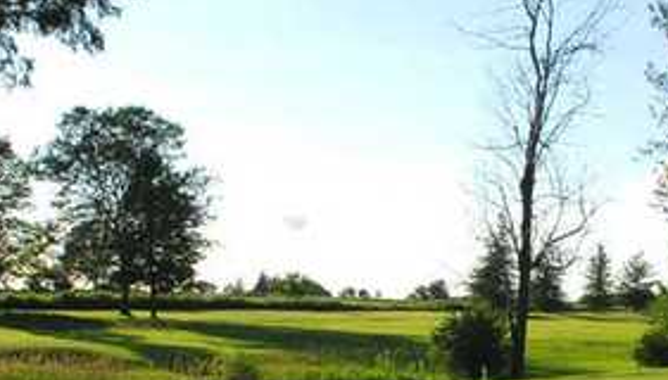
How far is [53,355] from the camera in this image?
3538 centimetres

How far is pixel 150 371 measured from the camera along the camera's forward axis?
28.4m

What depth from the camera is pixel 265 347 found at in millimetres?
46645

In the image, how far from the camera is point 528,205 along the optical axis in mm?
39578

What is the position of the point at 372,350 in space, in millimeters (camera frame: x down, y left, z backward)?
(6138, -1438, -46723)

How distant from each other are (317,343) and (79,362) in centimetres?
2035

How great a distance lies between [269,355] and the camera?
1427 inches

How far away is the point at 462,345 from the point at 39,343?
14.5 meters

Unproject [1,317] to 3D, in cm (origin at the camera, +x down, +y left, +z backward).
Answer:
(602, 1576, -5713)

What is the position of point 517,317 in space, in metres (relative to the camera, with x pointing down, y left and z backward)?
(3.93, -5.64, -37.97)

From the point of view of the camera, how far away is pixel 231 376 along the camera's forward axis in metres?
27.8

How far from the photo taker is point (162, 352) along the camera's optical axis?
41197 millimetres

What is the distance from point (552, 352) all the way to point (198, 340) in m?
14.4

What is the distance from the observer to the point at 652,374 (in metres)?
29.2

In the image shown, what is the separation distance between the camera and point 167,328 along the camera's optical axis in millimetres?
58021
